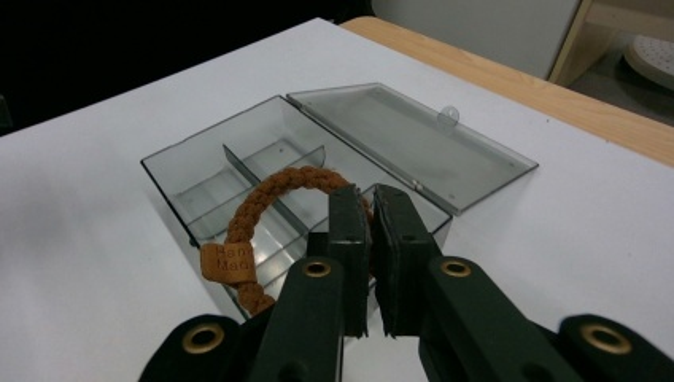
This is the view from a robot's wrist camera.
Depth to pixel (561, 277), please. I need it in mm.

Its depth is about 214 millimetres.

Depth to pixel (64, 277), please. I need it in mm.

Its depth is about 235 millimetres.

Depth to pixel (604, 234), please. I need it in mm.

Its depth is about 233 millimetres.

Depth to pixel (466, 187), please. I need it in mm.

Its depth is about 239 millimetres.

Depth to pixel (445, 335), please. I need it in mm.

Its depth is about 64 millimetres.

